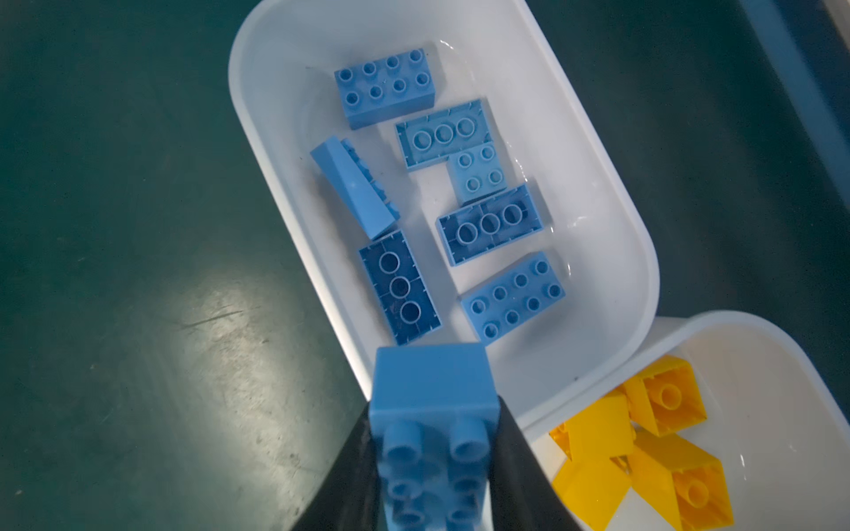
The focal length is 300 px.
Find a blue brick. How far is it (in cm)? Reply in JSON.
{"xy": [388, 259], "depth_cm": 19.4}
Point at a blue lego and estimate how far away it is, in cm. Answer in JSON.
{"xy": [385, 87], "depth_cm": 20.4}
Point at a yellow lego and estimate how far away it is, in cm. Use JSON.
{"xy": [677, 476], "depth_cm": 17.4}
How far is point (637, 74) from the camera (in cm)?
23.9
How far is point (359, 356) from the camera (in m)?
0.145
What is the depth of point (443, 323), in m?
0.211
